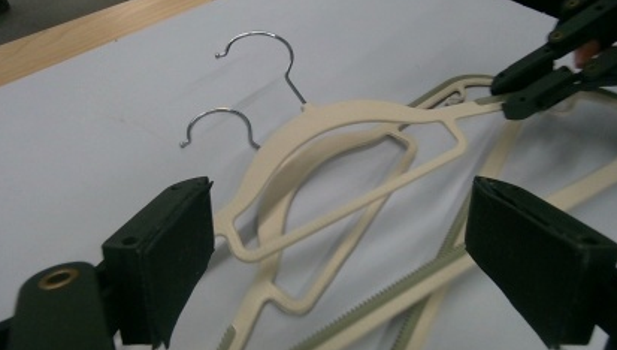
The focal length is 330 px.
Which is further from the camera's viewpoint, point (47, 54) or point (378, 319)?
point (47, 54)

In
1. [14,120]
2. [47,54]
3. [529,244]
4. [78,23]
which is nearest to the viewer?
[529,244]

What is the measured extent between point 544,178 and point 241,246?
0.226m

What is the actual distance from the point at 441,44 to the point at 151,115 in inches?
11.35

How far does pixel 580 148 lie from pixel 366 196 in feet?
0.642

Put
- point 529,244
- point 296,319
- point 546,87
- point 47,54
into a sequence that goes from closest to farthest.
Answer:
point 529,244 < point 296,319 < point 546,87 < point 47,54

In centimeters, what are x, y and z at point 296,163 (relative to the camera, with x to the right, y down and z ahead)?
(-0.9, -0.8, 23.1)

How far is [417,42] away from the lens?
0.334m

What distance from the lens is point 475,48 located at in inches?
13.20

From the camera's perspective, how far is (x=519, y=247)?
0.076 metres

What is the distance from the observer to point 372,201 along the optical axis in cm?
20.7

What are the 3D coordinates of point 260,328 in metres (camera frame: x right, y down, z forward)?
(-0.025, 0.081, 0.170)

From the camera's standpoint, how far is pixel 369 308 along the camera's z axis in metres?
0.179

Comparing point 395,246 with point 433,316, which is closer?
point 433,316

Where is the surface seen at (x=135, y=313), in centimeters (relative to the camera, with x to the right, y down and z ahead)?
(-3.5, 2.8, 6.5)

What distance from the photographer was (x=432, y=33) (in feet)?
1.135

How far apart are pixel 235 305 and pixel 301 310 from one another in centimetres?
3.6

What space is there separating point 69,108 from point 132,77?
54 millimetres

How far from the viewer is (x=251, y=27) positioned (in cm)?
32.9

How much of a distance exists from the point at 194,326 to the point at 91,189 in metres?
0.116

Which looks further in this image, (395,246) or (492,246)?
(395,246)

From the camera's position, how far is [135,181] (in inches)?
8.49

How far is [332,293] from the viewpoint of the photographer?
0.183 metres
